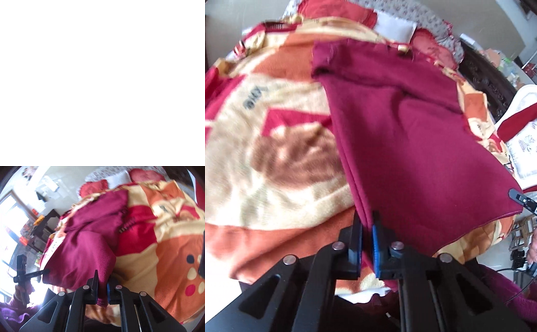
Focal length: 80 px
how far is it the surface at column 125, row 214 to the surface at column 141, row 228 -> That's roughly 9.2 cm.
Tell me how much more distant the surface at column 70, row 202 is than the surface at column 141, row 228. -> 117.8 cm behind.
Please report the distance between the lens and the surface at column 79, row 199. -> I'd say 100.7 cm.
